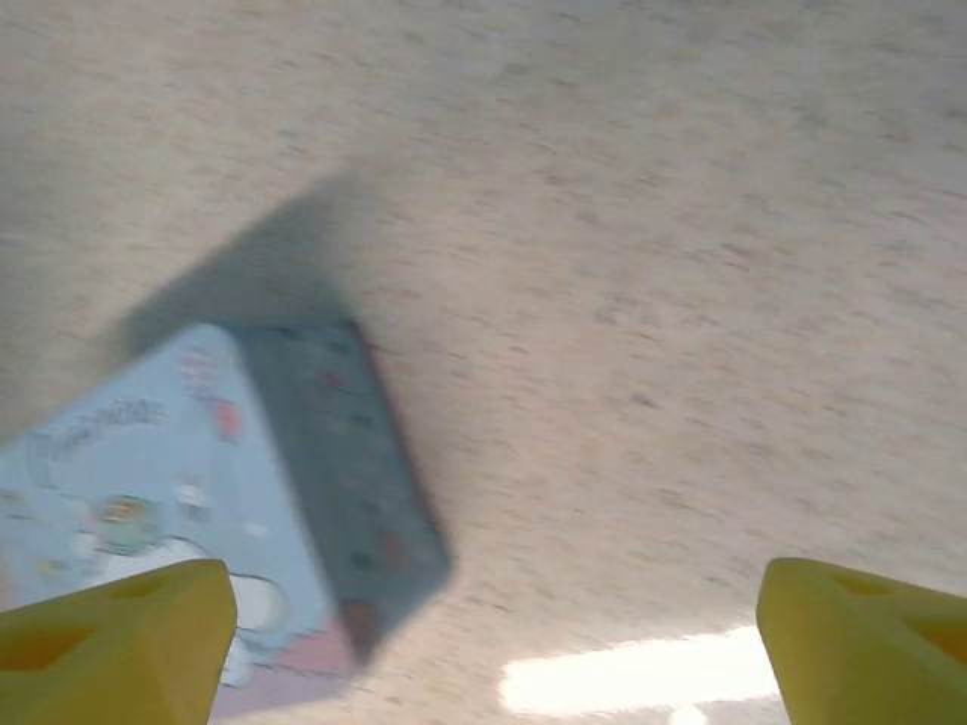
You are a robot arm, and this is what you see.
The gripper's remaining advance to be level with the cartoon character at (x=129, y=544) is 9.8 cm.
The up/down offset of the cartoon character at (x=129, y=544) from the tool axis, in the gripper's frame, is 8.3 cm down.
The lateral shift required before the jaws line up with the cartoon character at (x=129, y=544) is 13.5 cm left.
